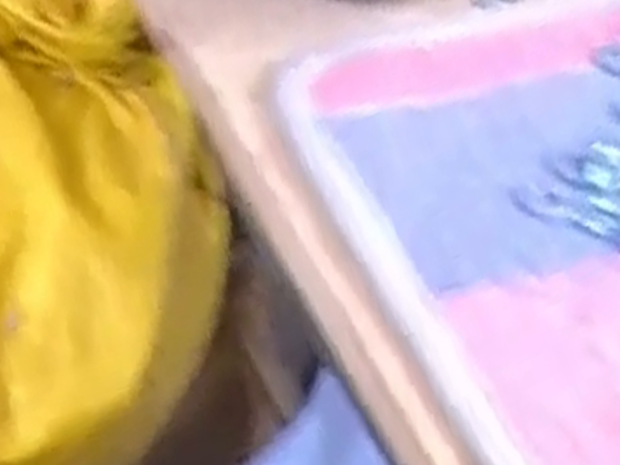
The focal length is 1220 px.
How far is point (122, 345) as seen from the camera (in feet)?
1.593

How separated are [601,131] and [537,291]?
9.3 cm

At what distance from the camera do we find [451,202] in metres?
0.429

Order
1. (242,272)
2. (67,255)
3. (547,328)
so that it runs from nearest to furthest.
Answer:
(547,328) → (67,255) → (242,272)

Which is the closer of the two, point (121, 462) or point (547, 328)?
point (547, 328)

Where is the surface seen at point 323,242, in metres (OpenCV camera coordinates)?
(0.004, 0.003, 0.412)

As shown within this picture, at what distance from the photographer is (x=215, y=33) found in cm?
48.9

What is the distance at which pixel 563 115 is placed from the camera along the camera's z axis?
0.479m

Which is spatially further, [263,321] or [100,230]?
[263,321]

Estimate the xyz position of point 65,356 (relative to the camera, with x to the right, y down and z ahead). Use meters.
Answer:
(-0.096, 0.049, 0.475)

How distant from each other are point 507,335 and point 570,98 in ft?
0.429

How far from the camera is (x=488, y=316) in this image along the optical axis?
39.8 centimetres

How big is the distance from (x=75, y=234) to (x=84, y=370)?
5.5 cm

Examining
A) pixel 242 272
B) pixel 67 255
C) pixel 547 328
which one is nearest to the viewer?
pixel 547 328

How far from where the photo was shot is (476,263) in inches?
16.19

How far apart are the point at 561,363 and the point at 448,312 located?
0.037m

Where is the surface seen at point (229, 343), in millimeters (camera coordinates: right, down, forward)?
(-39, 53, 592)

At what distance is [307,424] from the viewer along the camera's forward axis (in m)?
0.563

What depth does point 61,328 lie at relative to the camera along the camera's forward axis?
0.475 meters

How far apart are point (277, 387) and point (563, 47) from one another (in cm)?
21.1

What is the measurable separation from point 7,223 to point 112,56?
123 mm

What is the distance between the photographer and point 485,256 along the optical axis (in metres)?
0.415

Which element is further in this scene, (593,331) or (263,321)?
(263,321)
